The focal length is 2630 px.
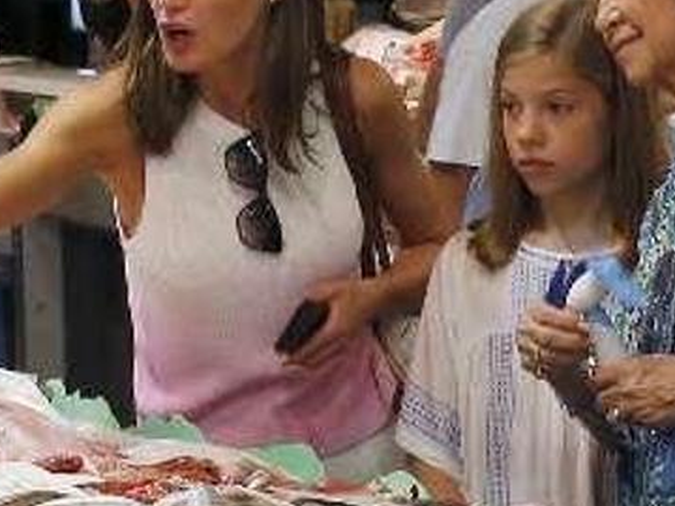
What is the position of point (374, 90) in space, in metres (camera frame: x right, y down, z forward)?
(0.06, -0.26, 4.21)

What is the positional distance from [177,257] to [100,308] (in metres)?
4.23

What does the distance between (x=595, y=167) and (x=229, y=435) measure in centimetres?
72

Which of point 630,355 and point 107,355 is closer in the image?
point 630,355

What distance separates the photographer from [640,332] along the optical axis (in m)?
3.60

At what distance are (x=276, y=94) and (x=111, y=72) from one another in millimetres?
299

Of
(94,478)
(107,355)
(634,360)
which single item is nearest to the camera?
(94,478)

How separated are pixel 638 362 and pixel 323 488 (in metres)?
0.62

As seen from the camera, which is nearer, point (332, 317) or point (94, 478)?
point (94, 478)

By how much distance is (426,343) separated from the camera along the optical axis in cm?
402

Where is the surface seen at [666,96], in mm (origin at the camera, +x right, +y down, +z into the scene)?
(473, -225, 3815)

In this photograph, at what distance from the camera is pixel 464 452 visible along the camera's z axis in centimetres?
397

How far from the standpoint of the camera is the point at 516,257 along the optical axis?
12.9 ft

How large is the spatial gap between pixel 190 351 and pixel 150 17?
1.76 ft

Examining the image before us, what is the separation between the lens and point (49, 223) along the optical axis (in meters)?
8.05

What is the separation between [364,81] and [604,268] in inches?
24.4

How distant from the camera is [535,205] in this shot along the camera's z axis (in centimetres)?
397

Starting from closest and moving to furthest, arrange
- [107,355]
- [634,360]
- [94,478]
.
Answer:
[94,478] → [634,360] → [107,355]

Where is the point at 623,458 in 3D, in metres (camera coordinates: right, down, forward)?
(0.40, 0.29, 3.70)

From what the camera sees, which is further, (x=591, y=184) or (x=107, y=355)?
(x=107, y=355)

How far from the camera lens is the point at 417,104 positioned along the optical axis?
6.69 meters

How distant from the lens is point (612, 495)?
3.77 metres

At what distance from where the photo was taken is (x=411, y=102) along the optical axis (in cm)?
697
